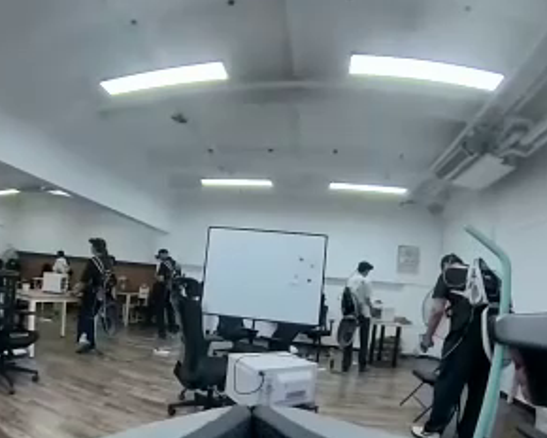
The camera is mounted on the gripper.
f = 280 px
In the real scene, pixel (23,382) and pixel (80,112) are separated by 3.42 m, point to point.
In the real scene, pixel (291,185) and pixel (66,284) are separated by 4.17 m, point to point.
In the real scene, pixel (289,161) and pixel (385,350) are separated by 3.82 m, point to point.
